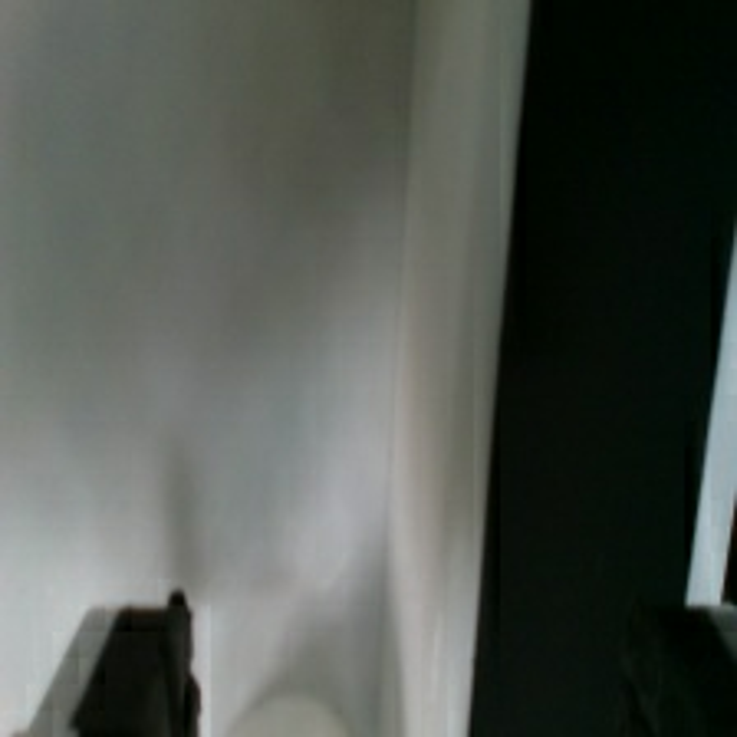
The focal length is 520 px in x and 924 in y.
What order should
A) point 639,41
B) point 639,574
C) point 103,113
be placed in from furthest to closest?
point 639,574
point 639,41
point 103,113

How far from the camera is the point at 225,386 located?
0.092m

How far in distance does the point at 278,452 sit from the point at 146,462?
2.2 centimetres

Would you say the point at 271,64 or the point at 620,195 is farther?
the point at 620,195

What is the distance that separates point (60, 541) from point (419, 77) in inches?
3.00

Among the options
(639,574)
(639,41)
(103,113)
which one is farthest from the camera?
(639,574)

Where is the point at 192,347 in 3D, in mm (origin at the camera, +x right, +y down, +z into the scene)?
(-31, -2, 89)

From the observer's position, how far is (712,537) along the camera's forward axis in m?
0.129

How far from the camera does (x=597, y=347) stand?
11.2 cm

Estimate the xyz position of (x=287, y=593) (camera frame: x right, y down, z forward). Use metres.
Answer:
(-0.017, 0.025, 0.101)

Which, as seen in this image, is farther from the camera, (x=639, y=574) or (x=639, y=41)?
(x=639, y=574)

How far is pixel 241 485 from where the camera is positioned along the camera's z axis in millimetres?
95

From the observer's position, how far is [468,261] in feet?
0.292

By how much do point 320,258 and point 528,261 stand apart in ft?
0.121

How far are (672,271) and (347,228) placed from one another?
0.239ft

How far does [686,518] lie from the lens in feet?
0.414

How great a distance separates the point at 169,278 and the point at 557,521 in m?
0.086

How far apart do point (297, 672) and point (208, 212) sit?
0.175 feet

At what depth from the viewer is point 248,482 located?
0.313 feet

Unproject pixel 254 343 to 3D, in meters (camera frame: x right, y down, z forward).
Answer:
(-0.021, -0.002, 0.092)

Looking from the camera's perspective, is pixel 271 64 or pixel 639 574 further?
pixel 639 574

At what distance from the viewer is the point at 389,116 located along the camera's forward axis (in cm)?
9.1

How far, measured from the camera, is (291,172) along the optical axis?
8.9 cm
